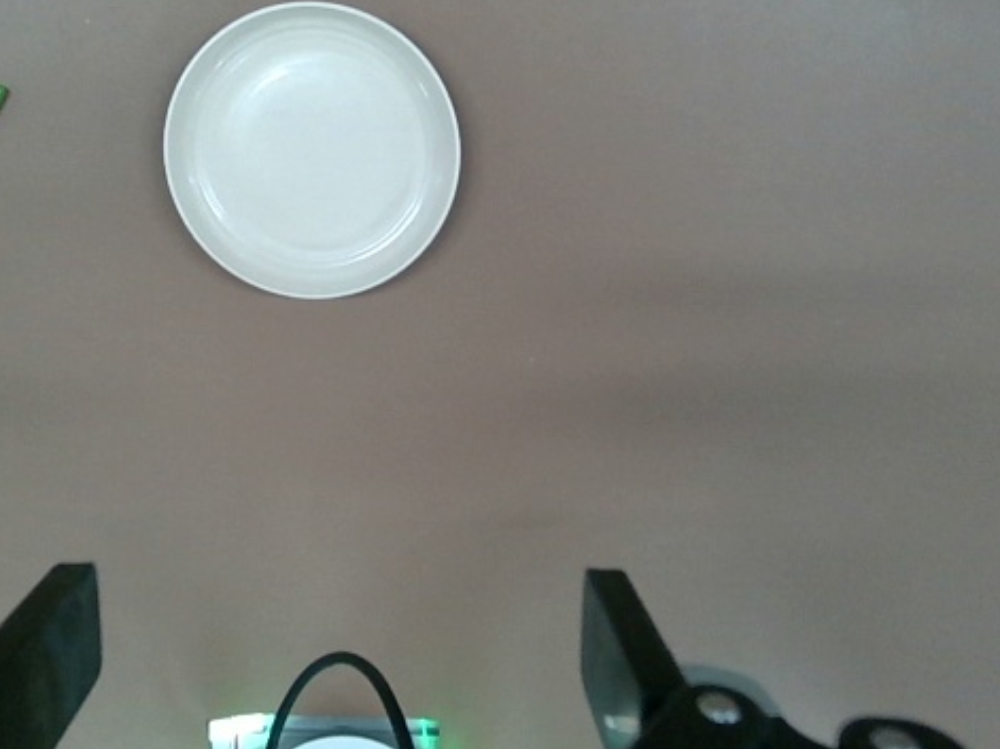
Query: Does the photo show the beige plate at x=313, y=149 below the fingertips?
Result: No.
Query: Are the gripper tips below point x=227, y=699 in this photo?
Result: No.
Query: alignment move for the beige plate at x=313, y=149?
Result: Left: 4.7 centimetres and up: 10.8 centimetres.
